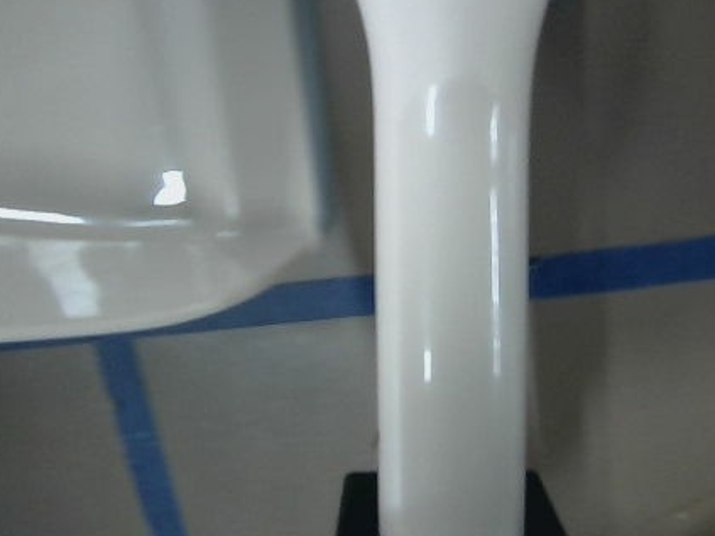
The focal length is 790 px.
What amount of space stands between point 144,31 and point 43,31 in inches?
0.83

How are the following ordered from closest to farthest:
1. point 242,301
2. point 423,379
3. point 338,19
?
point 423,379, point 338,19, point 242,301

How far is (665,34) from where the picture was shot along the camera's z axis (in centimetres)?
14.9

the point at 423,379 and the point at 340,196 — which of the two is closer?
the point at 423,379

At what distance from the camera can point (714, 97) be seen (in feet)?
0.50

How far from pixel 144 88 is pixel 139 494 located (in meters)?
0.10

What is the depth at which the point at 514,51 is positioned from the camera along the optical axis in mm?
108

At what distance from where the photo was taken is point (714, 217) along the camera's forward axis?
16.1 centimetres

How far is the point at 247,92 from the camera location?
16.1cm

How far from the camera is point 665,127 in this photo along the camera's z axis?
0.16m

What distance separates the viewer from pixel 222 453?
7.65 inches

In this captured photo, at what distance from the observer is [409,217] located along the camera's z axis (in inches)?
4.44

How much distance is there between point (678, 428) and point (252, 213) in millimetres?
108

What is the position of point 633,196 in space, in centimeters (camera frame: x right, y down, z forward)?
(5.7, -1.5, 16.1)

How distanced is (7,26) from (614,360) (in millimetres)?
147

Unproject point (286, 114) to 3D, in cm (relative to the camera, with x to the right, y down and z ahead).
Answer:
(-1.5, -3.2, 16.2)

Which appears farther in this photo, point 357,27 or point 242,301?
point 242,301

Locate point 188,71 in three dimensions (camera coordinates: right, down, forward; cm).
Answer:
(-3.4, -4.0, 15.9)

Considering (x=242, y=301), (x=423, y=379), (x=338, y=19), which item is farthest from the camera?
(x=242, y=301)

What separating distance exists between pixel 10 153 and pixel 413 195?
102 millimetres

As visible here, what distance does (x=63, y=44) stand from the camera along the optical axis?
16.0 centimetres
